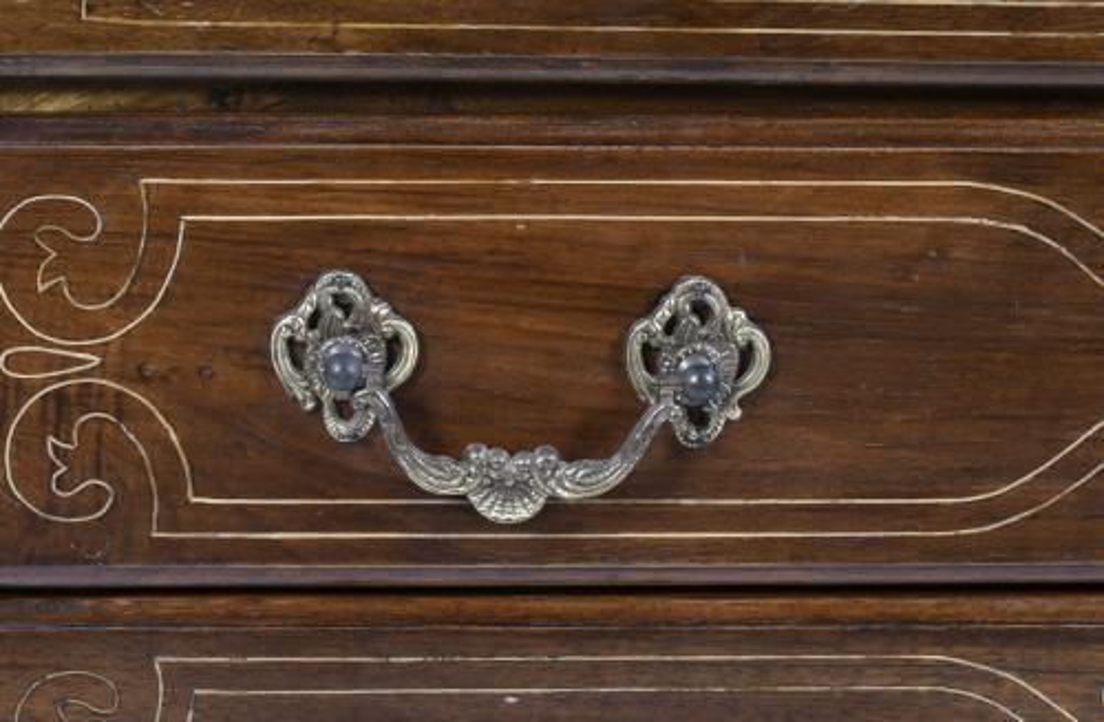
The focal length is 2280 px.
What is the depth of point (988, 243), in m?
0.625
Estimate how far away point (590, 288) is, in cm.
62.5
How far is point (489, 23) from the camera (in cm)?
60.5
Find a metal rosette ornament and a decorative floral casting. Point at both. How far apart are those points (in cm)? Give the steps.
Metal rosette ornament: at (696, 358), depth ≈ 61.5 cm
Decorative floral casting: at (484, 475), depth ≈ 61.9 cm
Gap in the image plane ≈ 6.6 cm
Depth gap = 61.9 − 61.5 = 0.4 cm
Distance = √(gap in the image plane² + depth gap²) = √(6.6² + 0.4²) = 6.6 cm
